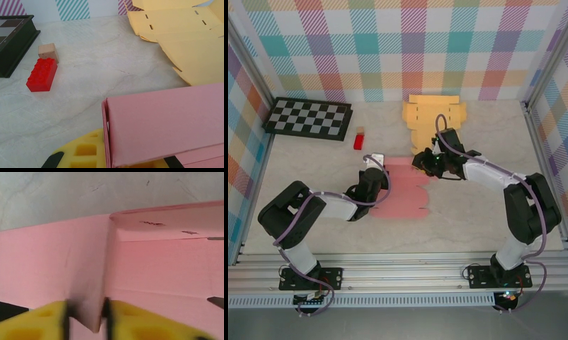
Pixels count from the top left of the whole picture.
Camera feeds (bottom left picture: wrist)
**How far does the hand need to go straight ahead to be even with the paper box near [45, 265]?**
22 millimeters.

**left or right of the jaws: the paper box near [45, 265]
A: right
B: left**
B

